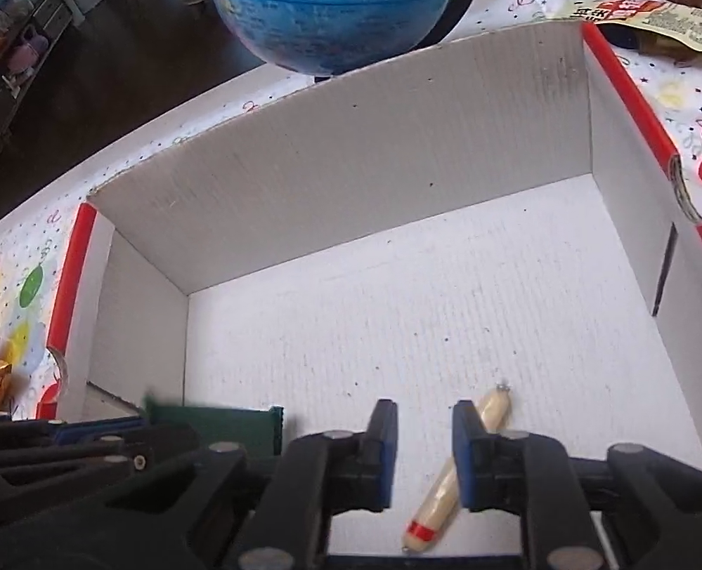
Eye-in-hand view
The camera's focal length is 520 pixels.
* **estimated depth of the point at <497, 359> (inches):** 9.8
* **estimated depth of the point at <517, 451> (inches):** 3.7
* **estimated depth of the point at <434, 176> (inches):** 11.0
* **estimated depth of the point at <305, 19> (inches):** 8.6
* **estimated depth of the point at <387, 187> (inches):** 11.2
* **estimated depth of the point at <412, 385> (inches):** 10.2
